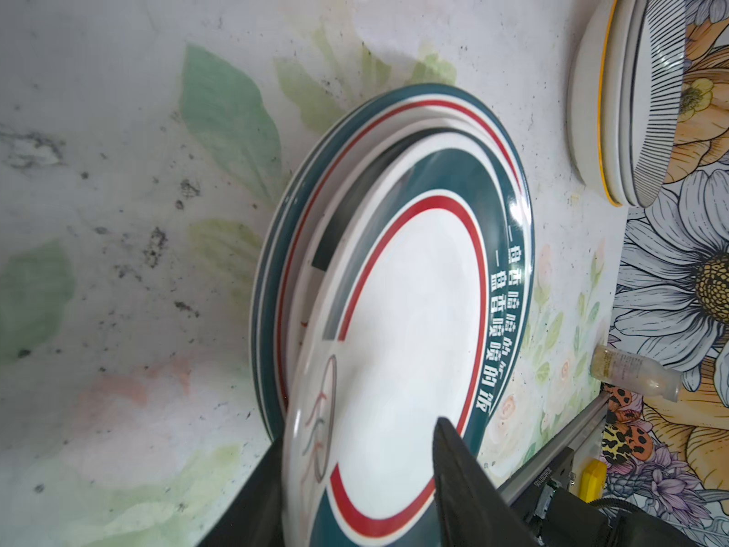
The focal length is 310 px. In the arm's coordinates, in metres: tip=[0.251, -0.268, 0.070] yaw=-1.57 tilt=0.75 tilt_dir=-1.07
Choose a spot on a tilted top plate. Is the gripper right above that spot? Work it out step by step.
Tilted top plate: pixel (415, 308)
Going straight down, the gripper lands at: (340, 418)
Gap right in the picture ~ 0.047 m
Gap up in the picture ~ 0.026 m
Picture right, in the arm's axes = (cos(yaw), sin(yaw)) = (cos(-1.57), sin(-1.57)) = (0.001, -1.000)
Picture up, in the arm's axes = (-sin(yaw), cos(yaw)) = (1.000, 0.001)
Move = gap right * picture right + gap up * picture up = 0.047 * (0.001, -1.000) + 0.026 * (1.000, 0.001) = (0.026, -0.047) m
Target = tip + move = (0.251, -0.268) + (0.026, -0.047) = (0.277, -0.315) m
Distance to move = sqrt(0.026**2 + (-0.047)**2) = 0.054 m
Lined up (within 0.02 m)? 0.054 >= 0.02, so no
